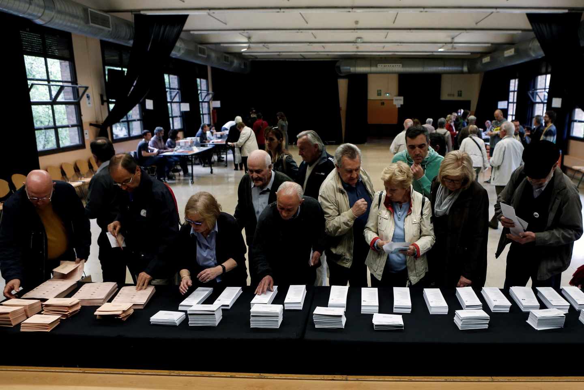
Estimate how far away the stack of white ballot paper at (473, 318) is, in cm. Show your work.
Opposite edges: (453, 320), (489, 319)
Physical size ≈ 17.8 cm
Size in pixels = √((489 − 453)² + (320 − 319)²) = 36 px
Focal length ≈ 410 px
Distance from the camera = focal length × physical size ÷ size in pixels = 410 × 17.8 ÷ 36 = 202.7 cm
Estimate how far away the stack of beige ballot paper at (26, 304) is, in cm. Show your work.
Opposite edges: (0, 303), (41, 306)
Physical size ≈ 23.7 cm
Size in pixels = √((41 − 0)² + (306 − 303)²) = 41 px
Distance from the camera = focal length × physical size ÷ size in pixels = 410 × 23.7 ÷ 41 = 237.0 cm
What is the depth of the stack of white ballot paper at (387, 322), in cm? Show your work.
Opposite edges: (371, 321), (403, 322)
Physical size ≈ 15.6 cm
Size in pixels = √((403 − 371)² + (322 − 321)²) = 32 px
Distance from the camera = focal length × physical size ÷ size in pixels = 410 × 15.6 ÷ 32 = 199.9 cm
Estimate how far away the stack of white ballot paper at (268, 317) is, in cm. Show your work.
Opposite edges: (250, 316), (282, 316)
Physical size ≈ 16.7 cm
Size in pixels = 282 − 250 = 32 px
Distance from the camera = focal length × physical size ÷ size in pixels = 410 × 16.7 ÷ 32 = 214.0 cm
